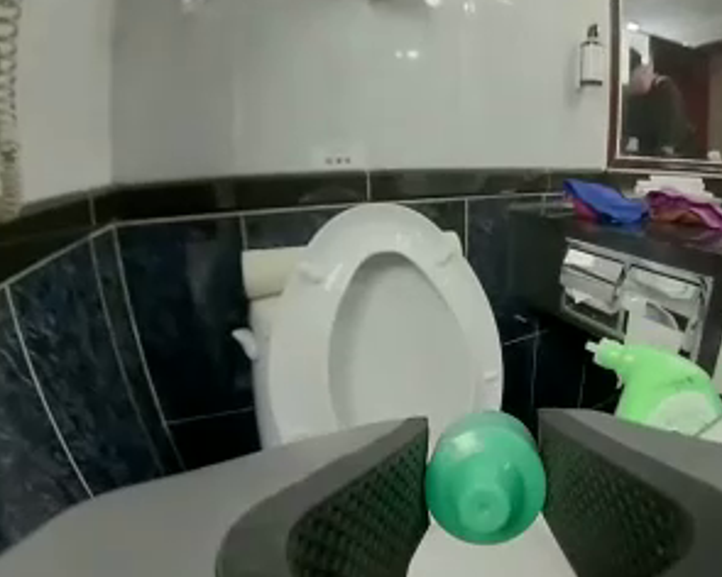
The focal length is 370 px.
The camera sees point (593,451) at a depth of 7.7 cm.
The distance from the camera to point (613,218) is 56.7 cm.
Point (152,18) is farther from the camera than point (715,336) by 14.8 cm.
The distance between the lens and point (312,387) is 49.9 cm.
